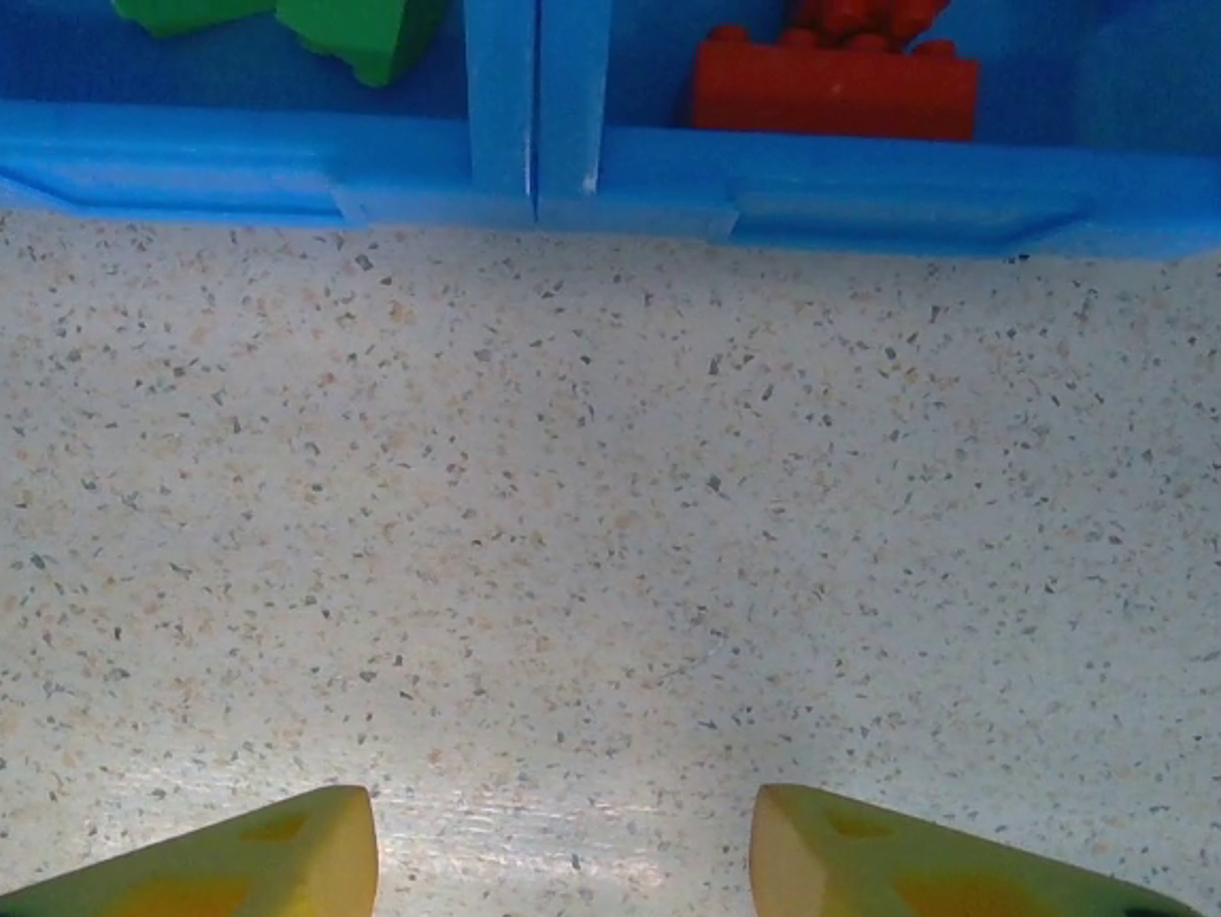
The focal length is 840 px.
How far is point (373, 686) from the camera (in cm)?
23.5
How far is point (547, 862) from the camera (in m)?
0.241
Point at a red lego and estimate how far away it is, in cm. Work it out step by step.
Location: (794, 86)
Edges: (695, 76), (977, 89)
Apparent span = sqrt((977 - 695)^2 + (89 - 76)^2) = 282 px
Physical span ≈ 6.3 cm
Depth = focal length * physical span / apparent span = 840 * 6.3 / 282 = 18.8 cm
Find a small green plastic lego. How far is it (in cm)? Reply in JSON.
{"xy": [379, 37], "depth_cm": 19.4}
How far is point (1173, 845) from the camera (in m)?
0.240
